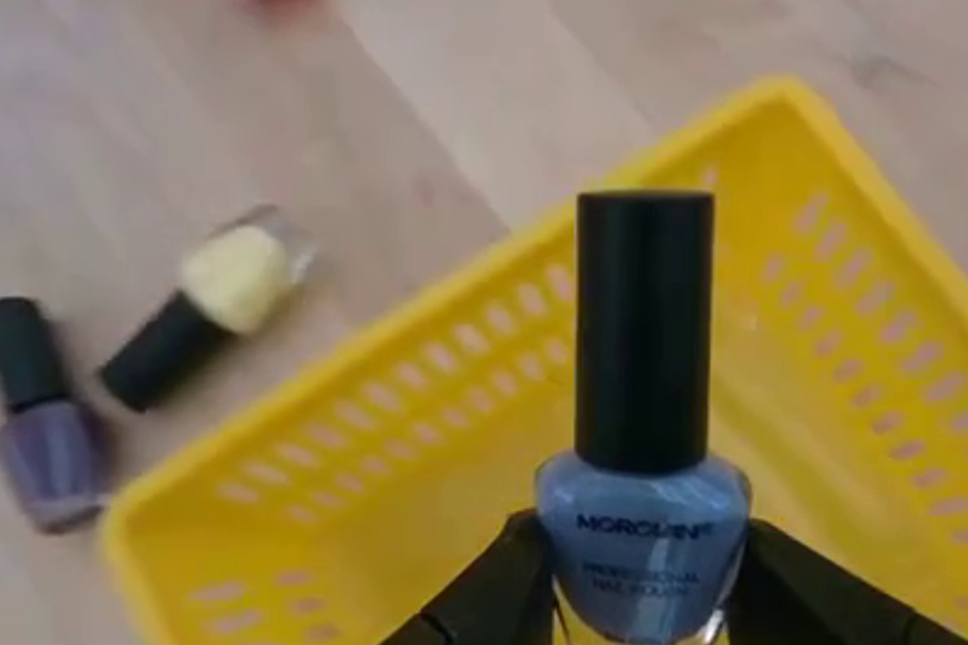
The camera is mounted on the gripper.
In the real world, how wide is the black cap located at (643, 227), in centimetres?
approx. 1.5 centimetres

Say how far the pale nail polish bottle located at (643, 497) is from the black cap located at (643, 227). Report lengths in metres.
approx. 0.031 metres

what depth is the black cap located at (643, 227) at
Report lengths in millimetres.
approx. 87 millimetres

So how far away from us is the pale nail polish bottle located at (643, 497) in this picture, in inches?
approx. 3.6 inches

